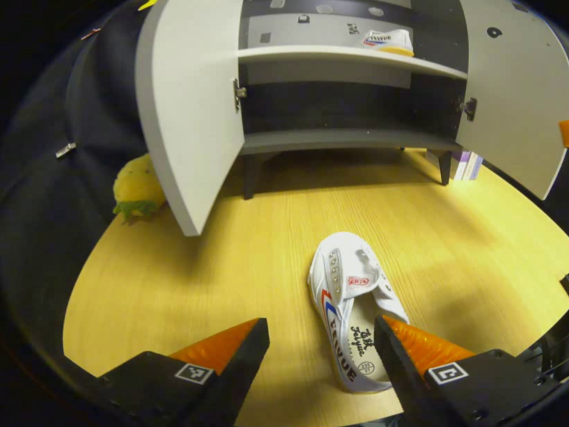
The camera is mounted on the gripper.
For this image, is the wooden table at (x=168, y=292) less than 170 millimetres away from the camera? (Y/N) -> N
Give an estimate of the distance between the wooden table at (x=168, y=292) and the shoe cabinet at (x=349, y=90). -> 673 millimetres
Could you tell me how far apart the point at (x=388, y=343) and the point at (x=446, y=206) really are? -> 390 millimetres
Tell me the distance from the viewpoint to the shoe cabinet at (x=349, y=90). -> 522 millimetres
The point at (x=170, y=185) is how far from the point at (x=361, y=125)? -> 435 millimetres
